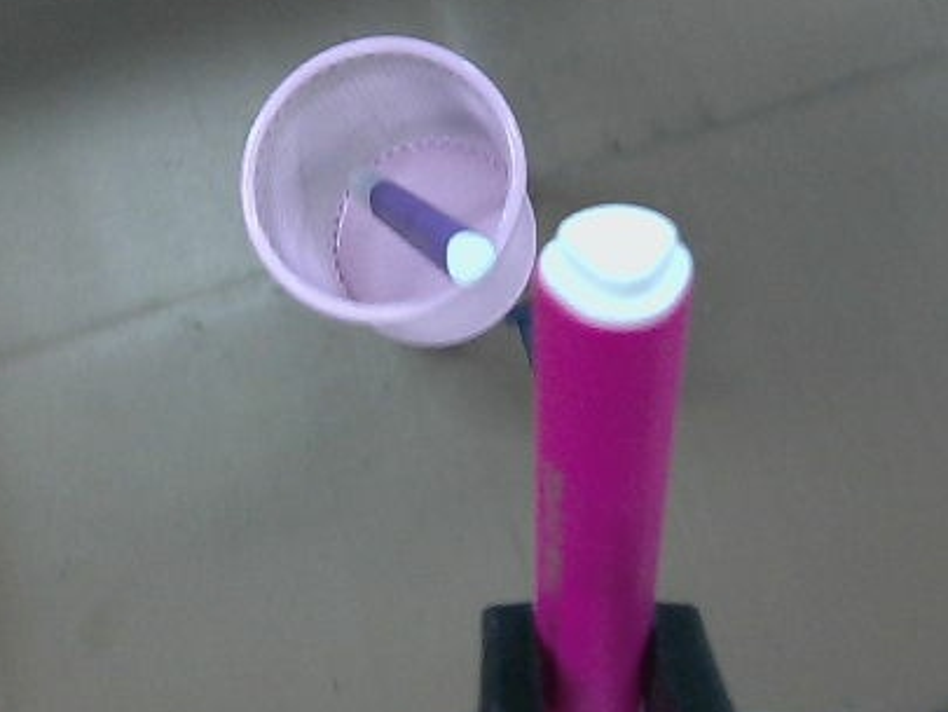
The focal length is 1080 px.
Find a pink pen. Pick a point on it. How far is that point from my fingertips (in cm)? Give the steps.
Where the fingertips would meet: at (592, 683), depth ≈ 16.0 cm
Pink pen: at (616, 265), depth ≈ 10.1 cm
Ahead = object depth - fingertip depth = 10.1 - 16.0 = -5.9 cm
Right of the fingertips ≈ -0.2 cm
Down from the fingertips ≈ -6.1 cm
Total distance = √(ahead² + right² + down²) = √((-5.9)² + (-0.2)² + (-6.1)²) = 8.5 cm
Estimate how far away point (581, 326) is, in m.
0.102
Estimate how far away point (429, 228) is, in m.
0.330
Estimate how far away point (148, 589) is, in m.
0.419
